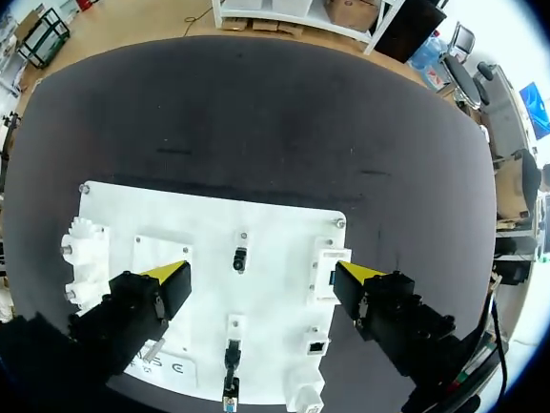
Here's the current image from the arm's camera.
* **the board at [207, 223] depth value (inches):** 6.7
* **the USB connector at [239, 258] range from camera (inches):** 5.8
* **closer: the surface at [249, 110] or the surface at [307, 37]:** surface at [249, 110]
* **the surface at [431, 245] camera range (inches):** 8.1
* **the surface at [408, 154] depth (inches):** 8.3
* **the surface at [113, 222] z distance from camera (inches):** 6.2
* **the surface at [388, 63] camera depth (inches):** 38.4
